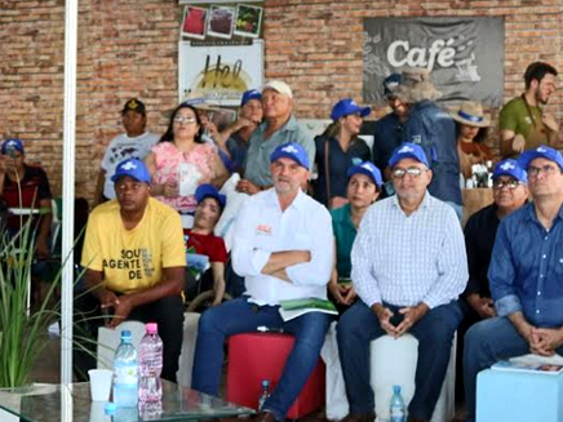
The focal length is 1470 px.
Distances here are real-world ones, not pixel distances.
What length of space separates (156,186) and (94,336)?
2.11m

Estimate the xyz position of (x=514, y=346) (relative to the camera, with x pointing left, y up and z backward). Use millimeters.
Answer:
(-982, -572, -6242)

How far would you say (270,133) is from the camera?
28.2 ft

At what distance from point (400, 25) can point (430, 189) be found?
4173mm

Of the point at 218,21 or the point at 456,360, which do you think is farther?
the point at 218,21

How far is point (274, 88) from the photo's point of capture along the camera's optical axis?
854 centimetres

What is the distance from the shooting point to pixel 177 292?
6.74 m

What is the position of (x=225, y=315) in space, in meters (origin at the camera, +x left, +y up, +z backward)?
(0.26, -0.49, -6.80)

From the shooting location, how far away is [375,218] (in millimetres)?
6733

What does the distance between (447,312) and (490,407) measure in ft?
2.91

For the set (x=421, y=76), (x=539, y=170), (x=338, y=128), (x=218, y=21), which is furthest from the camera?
(x=218, y=21)

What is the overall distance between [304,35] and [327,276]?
6840 millimetres

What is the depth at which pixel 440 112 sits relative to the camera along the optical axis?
30.5 feet

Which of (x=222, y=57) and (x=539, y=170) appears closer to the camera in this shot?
(x=539, y=170)

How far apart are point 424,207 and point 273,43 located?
22.9 feet

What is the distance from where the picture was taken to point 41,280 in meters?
10.3

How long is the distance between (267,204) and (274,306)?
1.57 feet

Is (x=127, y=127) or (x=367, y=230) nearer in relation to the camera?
(x=367, y=230)

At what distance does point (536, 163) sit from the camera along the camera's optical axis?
20.8 ft

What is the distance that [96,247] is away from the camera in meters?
6.77

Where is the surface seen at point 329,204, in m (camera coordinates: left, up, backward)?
(-0.28, 0.04, -8.66)

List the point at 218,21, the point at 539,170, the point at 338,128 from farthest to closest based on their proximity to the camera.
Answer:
1. the point at 218,21
2. the point at 338,128
3. the point at 539,170

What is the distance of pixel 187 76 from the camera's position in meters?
13.8
